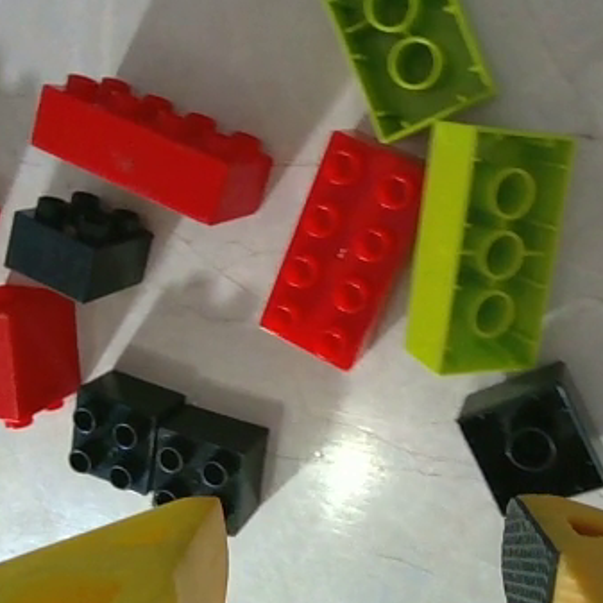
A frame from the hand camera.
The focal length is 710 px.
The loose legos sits 11.3cm from the gripper's fingertips.
